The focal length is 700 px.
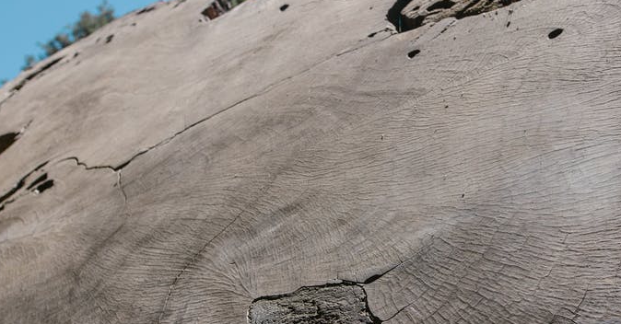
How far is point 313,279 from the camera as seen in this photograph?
1.07 m

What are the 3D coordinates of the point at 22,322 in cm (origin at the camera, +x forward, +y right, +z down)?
(137, -53, 30)

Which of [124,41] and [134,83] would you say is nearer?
[134,83]

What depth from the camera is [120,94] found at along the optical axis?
221 centimetres

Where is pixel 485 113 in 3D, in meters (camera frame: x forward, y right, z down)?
(1.20, 0.30, -0.09)

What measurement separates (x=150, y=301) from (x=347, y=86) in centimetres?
60

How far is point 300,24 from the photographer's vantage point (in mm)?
1992

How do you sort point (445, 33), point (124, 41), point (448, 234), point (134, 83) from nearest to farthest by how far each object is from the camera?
point (448, 234)
point (445, 33)
point (134, 83)
point (124, 41)

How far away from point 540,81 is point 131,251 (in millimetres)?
826

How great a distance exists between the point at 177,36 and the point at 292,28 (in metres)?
0.63

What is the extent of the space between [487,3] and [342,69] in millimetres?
367

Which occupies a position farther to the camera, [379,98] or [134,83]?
[134,83]

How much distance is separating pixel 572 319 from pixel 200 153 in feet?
3.20

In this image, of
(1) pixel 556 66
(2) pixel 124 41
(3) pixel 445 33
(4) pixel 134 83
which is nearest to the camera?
(1) pixel 556 66

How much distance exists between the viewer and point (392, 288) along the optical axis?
38.1 inches

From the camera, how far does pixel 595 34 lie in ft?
4.04

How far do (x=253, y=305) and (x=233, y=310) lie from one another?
0.12 feet

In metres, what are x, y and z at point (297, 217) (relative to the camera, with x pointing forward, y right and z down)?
(1.22, -0.02, 0.10)

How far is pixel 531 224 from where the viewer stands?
0.94 metres

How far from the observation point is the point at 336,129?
4.57ft

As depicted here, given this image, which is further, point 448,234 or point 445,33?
point 445,33

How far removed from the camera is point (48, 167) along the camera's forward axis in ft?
6.47

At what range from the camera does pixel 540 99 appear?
3.80ft
